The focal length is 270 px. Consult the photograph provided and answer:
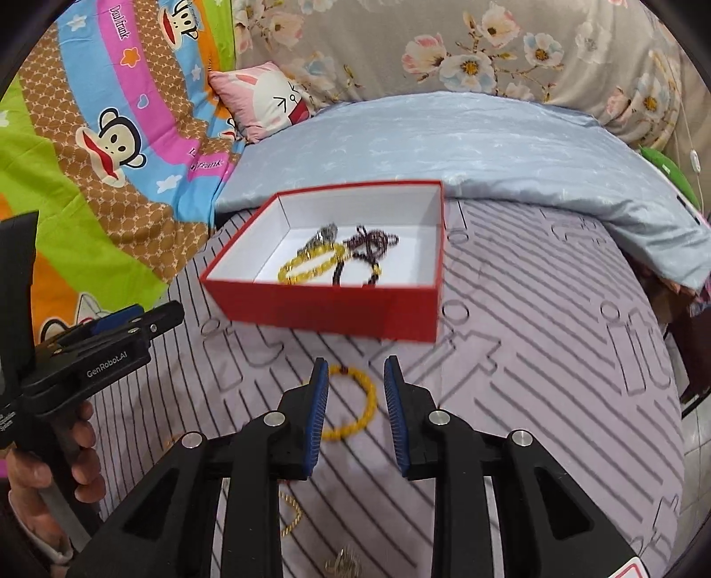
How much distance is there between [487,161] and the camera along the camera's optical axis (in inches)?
15.27

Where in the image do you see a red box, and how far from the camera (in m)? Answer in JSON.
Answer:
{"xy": [329, 311], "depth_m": 0.222}

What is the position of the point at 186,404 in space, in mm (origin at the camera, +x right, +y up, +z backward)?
(-169, -105, -221)

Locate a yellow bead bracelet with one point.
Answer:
(311,265)

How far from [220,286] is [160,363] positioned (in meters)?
0.139

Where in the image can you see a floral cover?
(489, 49)

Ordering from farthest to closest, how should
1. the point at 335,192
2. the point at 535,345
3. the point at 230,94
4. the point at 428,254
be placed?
the point at 230,94 → the point at 335,192 → the point at 428,254 → the point at 535,345

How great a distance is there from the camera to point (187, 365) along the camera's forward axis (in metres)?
0.253

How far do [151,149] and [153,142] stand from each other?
2.5 centimetres

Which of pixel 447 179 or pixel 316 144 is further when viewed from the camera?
pixel 316 144

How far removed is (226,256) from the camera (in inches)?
10.99

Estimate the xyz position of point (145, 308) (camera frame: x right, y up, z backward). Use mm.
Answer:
(-341, -15, -349)

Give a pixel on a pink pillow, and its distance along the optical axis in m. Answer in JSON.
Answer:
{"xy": [267, 98], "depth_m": 0.747}

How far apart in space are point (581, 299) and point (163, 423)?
444 millimetres

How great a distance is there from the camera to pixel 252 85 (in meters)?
0.696

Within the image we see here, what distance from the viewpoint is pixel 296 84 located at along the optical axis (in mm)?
882

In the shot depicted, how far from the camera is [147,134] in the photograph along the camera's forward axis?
422mm

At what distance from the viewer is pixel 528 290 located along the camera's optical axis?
0.236 metres

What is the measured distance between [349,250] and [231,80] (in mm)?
879

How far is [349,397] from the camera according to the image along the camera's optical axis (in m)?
0.206

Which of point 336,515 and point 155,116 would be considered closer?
point 336,515
